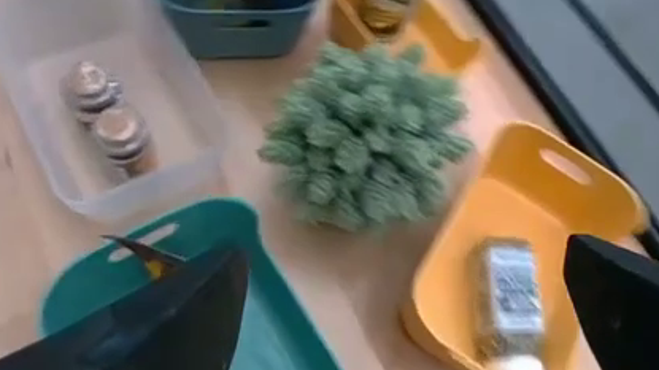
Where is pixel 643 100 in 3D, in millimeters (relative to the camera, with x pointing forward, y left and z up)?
(1752, -1117, 299)

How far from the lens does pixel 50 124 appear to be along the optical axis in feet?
1.45

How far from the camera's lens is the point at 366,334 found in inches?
16.40

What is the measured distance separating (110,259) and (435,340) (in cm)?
22.2

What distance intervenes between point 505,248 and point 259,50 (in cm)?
28.5

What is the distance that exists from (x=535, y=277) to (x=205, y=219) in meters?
0.26

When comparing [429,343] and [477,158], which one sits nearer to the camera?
[429,343]

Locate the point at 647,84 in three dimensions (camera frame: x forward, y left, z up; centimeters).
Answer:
(178.5, -115.1, 36.2)

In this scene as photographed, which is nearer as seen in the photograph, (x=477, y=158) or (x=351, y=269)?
(x=351, y=269)

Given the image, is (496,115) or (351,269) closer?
(351,269)

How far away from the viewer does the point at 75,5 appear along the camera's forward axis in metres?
0.45

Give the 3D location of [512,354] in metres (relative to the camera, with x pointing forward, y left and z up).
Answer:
(0.388, -0.140, -0.130)

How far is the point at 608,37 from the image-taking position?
1848 millimetres

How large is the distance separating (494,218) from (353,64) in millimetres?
219

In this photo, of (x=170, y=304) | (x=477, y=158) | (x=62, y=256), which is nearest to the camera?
(x=170, y=304)

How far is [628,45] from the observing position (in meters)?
1.85

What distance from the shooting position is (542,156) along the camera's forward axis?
0.44 metres

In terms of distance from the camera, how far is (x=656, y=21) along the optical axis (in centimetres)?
193.1

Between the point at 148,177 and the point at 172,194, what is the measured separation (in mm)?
68

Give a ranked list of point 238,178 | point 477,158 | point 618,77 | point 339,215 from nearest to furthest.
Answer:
point 339,215, point 238,178, point 477,158, point 618,77

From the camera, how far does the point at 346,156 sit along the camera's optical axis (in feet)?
1.09

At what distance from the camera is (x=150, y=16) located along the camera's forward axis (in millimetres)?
459

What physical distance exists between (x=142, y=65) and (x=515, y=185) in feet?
1.20
